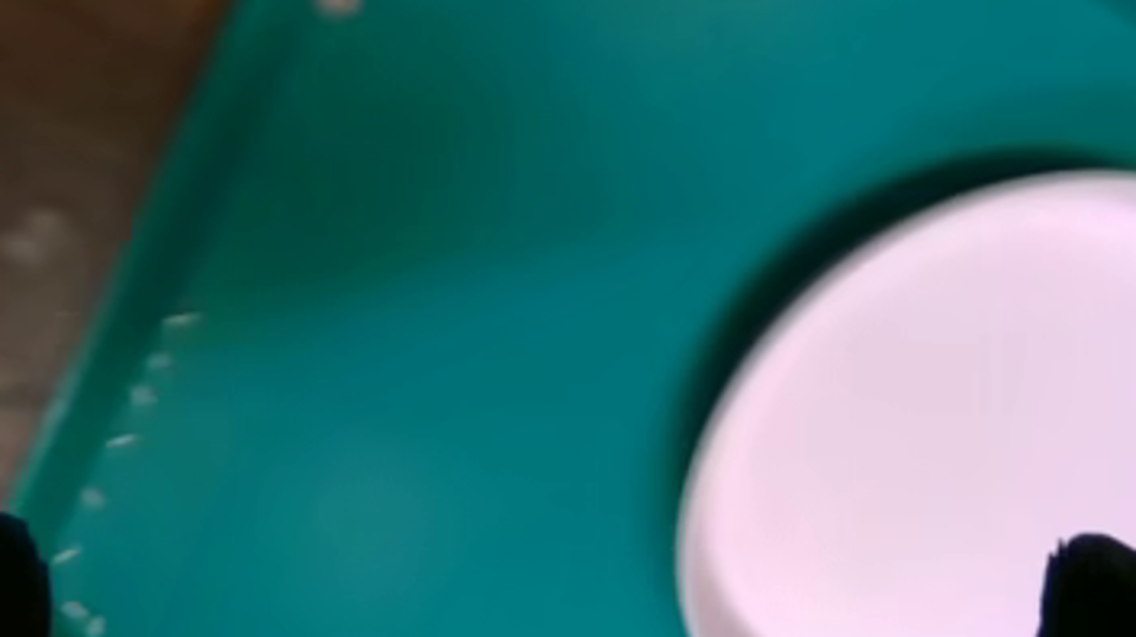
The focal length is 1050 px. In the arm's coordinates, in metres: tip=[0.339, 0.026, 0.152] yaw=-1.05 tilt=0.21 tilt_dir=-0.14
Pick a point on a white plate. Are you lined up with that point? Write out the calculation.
White plate: at (1028, 461)
Spot straight below the gripper: (457, 156)
Error right in the picture: about 0.155 m
Error up in the picture: about -0.089 m
Picture right, in the arm's axes = (cos(yaw), sin(yaw)) = (cos(-1.05), sin(-1.05)) = (0.498, -0.867)
Picture up, in the arm's axes = (-sin(yaw), cos(yaw)) = (0.867, 0.498)
Move = error right * picture right + error up * picture up = 0.155 * (0.498, -0.867) + (-0.089) * (0.867, 0.498) = (0.000, -0.179) m
Target = tip + move = (0.339, 0.026) + (0.000, -0.179) = (0.339, -0.153) m
Length of the move = sqrt(0.000^2 + (-0.179)^2) = 0.179 m
Lined up (within 0.02 m)? 0.179 >= 0.02, so no
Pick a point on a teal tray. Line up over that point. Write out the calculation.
Teal tray: at (481, 204)
Spot straight below the gripper: (457, 156)
Error right in the picture: about 0.005 m
Error up in the picture: about -0.012 m
Picture right, in the arm's axes = (cos(yaw), sin(yaw)) = (cos(-1.05), sin(-1.05)) = (0.498, -0.867)
Picture up, in the arm's axes = (-sin(yaw), cos(yaw)) = (0.867, 0.498)
Move = error right * picture right + error up * picture up = 0.005 * (0.498, -0.867) + (-0.012) * (0.867, 0.498) = (-0.008, -0.010) m
Target = tip + move = (0.339, 0.026) + (-0.008, -0.010) = (0.331, 0.016) m
Length of the move = sqrt((-0.008)^2 + (-0.010)^2) = 0.013 m
Lined up already (within 0.02 m)? 0.013 < 0.02, so yes
